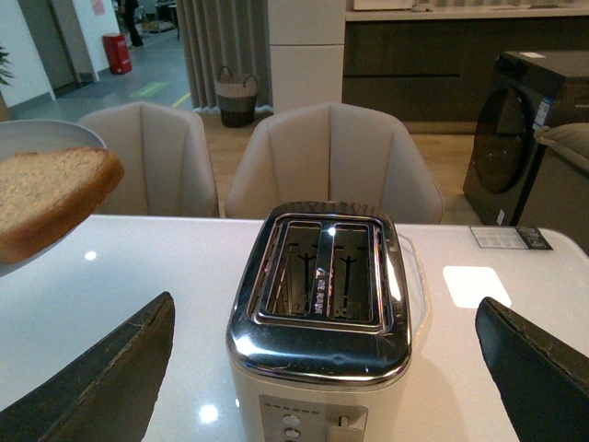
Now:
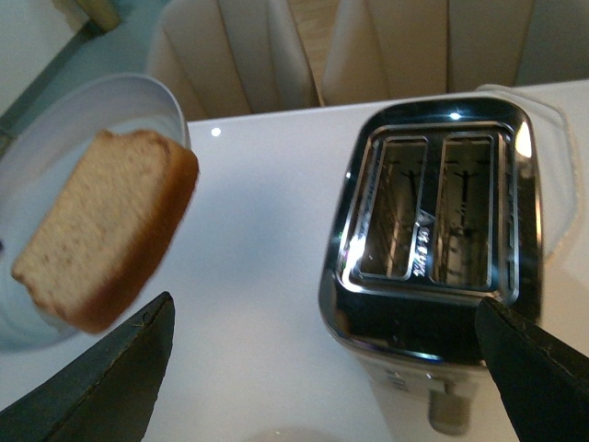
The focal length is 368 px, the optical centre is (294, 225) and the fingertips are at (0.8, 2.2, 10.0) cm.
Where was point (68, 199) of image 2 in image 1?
out of view
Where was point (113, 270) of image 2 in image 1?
[50, 210]
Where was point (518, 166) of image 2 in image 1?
[387, 245]
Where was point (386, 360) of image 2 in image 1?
[287, 386]
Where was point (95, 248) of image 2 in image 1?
[25, 203]
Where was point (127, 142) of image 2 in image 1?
[57, 154]
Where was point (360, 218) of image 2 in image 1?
[267, 275]
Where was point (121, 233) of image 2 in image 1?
[59, 192]
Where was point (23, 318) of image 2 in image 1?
out of view
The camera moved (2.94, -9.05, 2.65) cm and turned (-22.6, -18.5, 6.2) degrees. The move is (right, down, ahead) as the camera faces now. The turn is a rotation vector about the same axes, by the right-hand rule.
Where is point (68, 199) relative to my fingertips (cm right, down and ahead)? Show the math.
In image 1: out of view, so can't triangulate
Estimated depth ~ 23.9 cm
Right of the camera ~ -14.9 cm
Down from the camera ~ -1.7 cm
From the fingertips = (right, down, depth) - fingertips = (-14.9, -1.7, 23.9) - (0.8, 2.2, 10.0) = (-15.7, -3.9, 13.9) cm
Is that point where the fingertips would close? no
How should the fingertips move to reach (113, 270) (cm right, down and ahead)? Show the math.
In image 1: (50, 210)
Lens distortion: small
With the camera's turn undone = (50, 210) rotated by (22.6, 18.5, -6.2) degrees = (176, 87)
Parallax in y = 87 - 270 = -183 px
Pixels from centre = 87 - 225 = -138 px
Depth = (focal length * move down - pixels from centre * move ahead) / parallax = (368 * (-9.05) - (-138) * 2.65) / (-183) = (-3330.4 - (-365.7)) / (-183) = -2964.7 / (-183) = 16.2 cm
Right of the camera = (x - centre x) * depth / focal length = (113 - 294) * 16.2 / 368 = -8.0 cm
Down from the camera = (y - centre y) * depth / focal length = (270 - 225) * 16.2 / 368 = 2.0 cm
From the fingertips = (right, down, depth) - fingertips = (-8.0, 2.0, 16.2) - (0.8, 2.2, 10.0) = (-8.8, -0.2, 6.2) cm
Is that point where the fingertips would close? no
